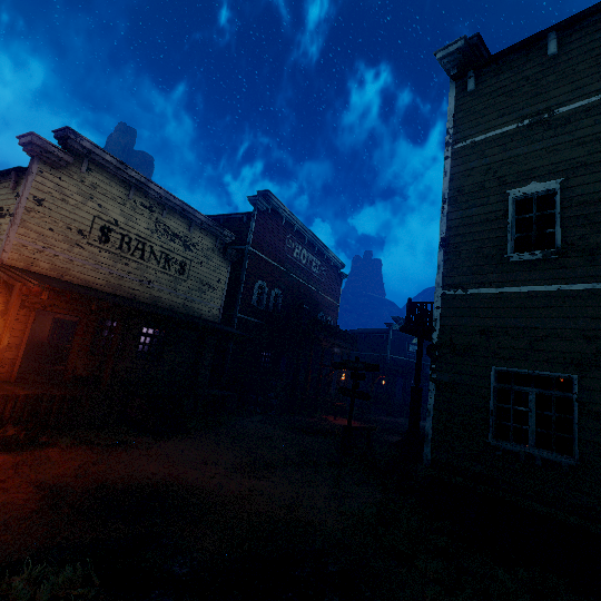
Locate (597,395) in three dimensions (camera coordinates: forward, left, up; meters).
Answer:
(6.49, -5.14, -1.64)

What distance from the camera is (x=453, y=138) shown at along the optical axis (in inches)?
378

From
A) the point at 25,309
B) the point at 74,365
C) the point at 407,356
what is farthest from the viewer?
the point at 407,356

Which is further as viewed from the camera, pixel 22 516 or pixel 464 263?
pixel 464 263

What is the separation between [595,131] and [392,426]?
62.1ft

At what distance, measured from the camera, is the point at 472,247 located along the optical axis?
858 cm

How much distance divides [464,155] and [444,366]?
542cm

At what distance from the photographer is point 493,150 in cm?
875

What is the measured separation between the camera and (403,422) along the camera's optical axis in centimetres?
2605

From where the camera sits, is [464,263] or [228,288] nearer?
[464,263]

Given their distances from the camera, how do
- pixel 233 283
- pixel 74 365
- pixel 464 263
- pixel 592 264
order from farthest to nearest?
1. pixel 233 283
2. pixel 74 365
3. pixel 464 263
4. pixel 592 264

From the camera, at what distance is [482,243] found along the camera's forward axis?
8.45 m

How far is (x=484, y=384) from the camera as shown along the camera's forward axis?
25.5 ft

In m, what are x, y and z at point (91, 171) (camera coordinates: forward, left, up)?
(11.88, 7.25, 4.46)

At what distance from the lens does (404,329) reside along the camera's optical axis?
1381cm

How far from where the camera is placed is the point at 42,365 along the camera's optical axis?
50.6 ft

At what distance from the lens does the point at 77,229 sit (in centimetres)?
1159

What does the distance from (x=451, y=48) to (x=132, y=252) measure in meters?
12.5

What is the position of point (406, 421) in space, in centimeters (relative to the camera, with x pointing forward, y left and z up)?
(2678, -770, -879)

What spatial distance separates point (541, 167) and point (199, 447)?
442 inches

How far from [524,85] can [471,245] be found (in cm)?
405

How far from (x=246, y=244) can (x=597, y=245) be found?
16.6 meters

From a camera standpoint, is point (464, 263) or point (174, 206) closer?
point (464, 263)
